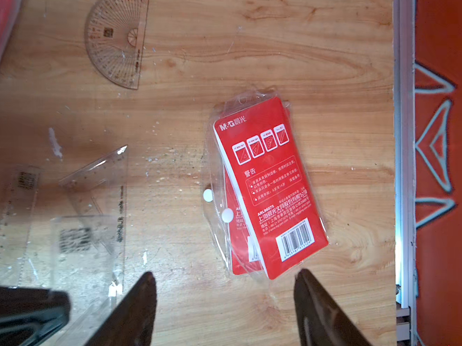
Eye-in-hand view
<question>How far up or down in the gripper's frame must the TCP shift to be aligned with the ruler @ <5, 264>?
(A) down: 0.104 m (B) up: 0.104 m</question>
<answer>A</answer>
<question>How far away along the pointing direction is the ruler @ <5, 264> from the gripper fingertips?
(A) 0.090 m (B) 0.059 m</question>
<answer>A</answer>
